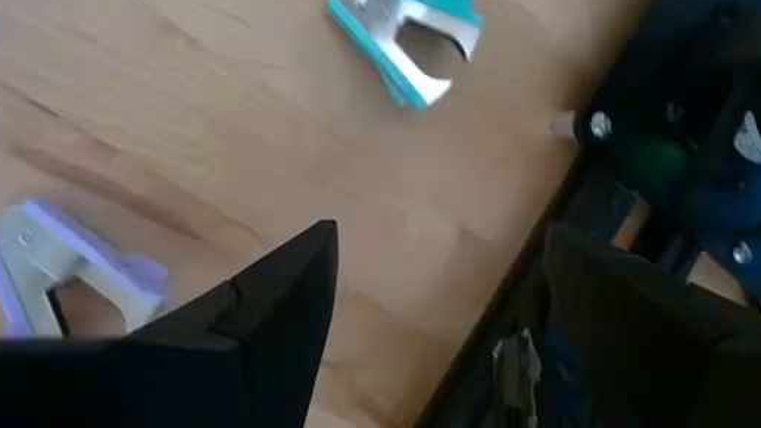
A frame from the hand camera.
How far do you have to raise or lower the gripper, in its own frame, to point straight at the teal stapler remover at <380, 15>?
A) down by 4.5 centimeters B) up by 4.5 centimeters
B
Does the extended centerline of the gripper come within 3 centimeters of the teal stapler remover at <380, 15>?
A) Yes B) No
B
